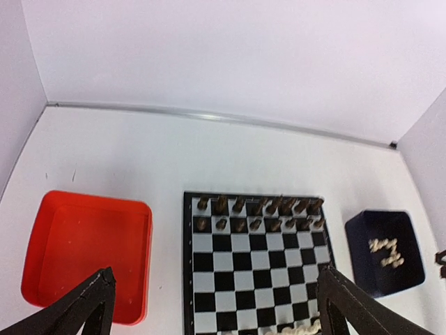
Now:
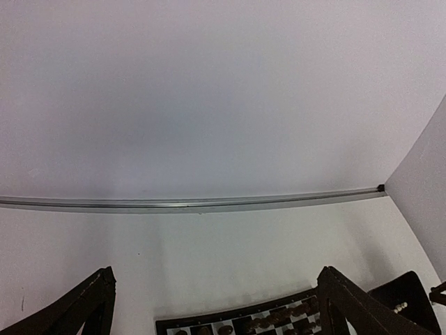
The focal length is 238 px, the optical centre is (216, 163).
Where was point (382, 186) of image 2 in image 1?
[395, 143]
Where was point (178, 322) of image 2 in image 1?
[202, 195]
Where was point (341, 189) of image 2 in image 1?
[354, 134]
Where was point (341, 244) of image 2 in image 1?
[346, 174]
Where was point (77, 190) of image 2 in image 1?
[131, 96]
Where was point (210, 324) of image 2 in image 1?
[227, 199]
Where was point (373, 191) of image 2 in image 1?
[385, 144]
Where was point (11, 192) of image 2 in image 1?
[71, 99]
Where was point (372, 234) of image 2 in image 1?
[375, 175]
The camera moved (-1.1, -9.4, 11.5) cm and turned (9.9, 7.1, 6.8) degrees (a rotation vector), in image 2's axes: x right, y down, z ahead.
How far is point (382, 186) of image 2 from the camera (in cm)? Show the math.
Match in image 1: (395, 143)
Lens distortion: too large to triangulate
Depth by eye ≈ 68.7 cm
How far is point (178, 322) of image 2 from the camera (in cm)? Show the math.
Match in image 1: (202, 195)
Lens distortion: too large to triangulate
Depth by eye ≈ 28.3 cm
